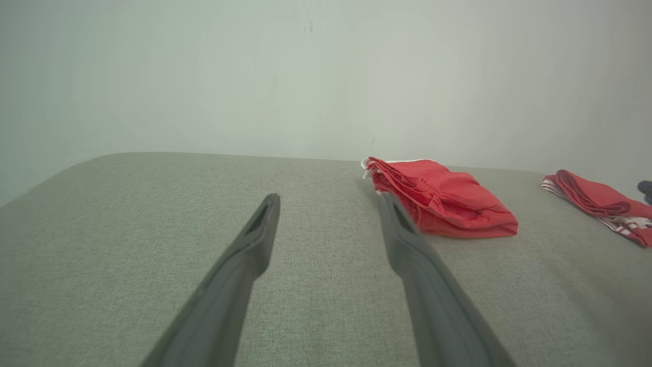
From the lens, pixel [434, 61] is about 60.4 centimetres away.
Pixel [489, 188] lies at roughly 45.2 centimetres from the camera.
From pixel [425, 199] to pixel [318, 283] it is 15.5 centimetres.
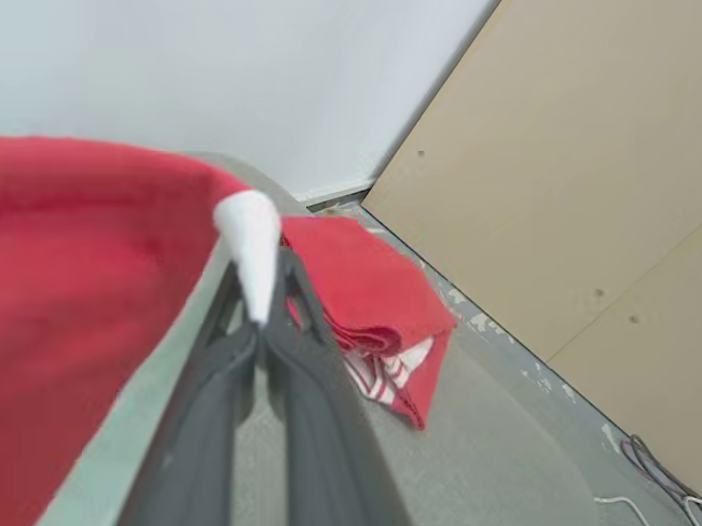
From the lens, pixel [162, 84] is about 57.7 centimetres away.
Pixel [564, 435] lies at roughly 110.5 centimetres from the camera.
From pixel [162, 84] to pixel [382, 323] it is 40.0 centimetres.
